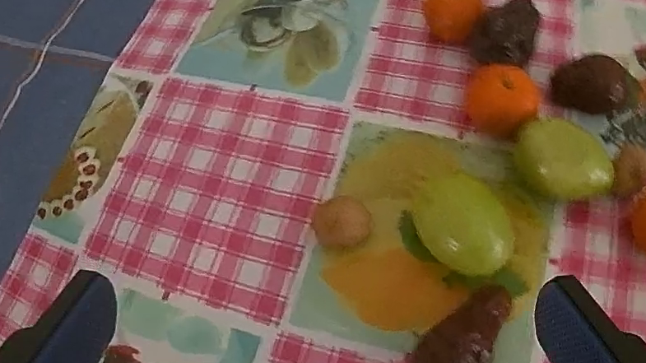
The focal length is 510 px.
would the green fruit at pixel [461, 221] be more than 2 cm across Yes
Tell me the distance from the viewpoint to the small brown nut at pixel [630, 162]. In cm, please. About 21.9 cm.
